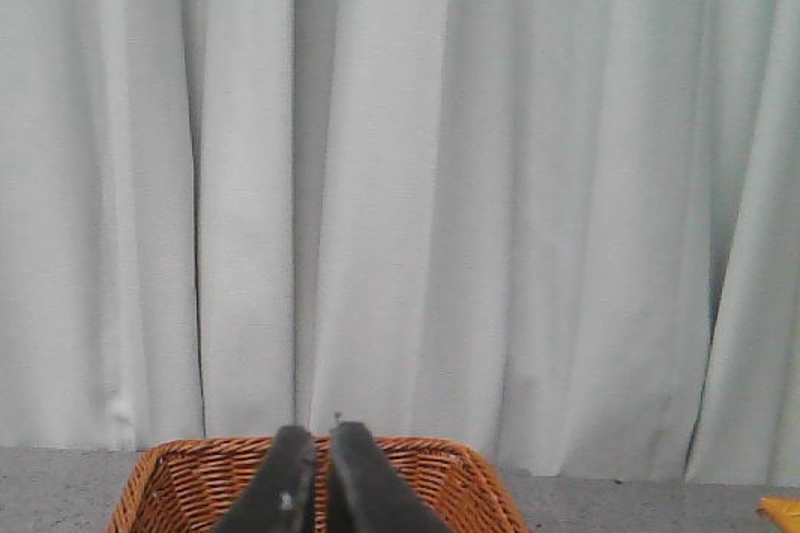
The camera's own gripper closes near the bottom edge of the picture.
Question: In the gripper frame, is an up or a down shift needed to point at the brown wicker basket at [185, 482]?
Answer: Down

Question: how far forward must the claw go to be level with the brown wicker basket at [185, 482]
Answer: Approximately 35.2 cm

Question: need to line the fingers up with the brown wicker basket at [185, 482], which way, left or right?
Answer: Left

